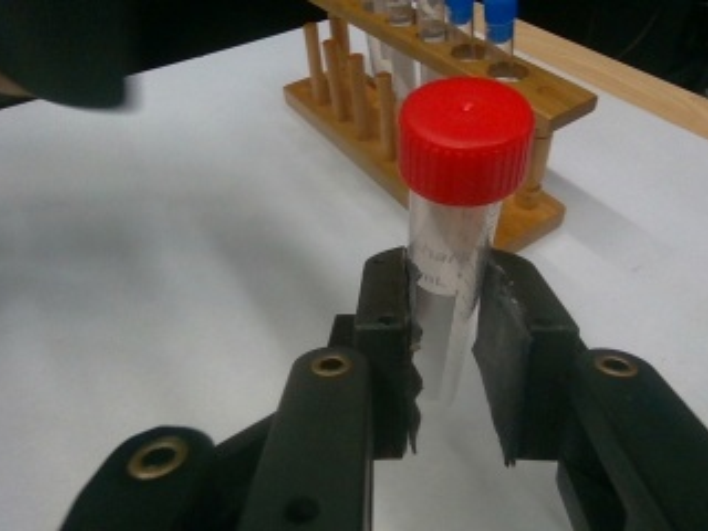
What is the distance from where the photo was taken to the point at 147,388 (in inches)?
9.30

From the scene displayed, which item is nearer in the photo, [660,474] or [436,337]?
[660,474]

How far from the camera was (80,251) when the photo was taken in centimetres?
30.7

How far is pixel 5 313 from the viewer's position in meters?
0.277

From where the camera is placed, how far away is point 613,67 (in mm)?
456

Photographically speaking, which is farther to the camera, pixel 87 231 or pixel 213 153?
pixel 213 153

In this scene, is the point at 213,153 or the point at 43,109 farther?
the point at 43,109

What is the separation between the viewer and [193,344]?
251 millimetres

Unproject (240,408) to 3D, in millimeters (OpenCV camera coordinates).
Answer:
(-51, 65, 224)

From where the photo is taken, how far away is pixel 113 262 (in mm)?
297

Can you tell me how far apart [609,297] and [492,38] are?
14.7 centimetres

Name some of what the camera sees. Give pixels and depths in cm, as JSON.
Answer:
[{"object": "red cap", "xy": [465, 140], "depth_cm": 5.5}]

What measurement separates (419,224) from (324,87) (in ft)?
1.047

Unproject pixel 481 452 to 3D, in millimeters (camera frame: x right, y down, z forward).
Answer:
(54, 79, 198)

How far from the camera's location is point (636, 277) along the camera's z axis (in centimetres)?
25.2

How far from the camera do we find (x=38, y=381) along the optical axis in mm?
244

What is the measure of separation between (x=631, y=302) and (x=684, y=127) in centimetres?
23.3

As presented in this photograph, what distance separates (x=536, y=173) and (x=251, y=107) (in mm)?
256
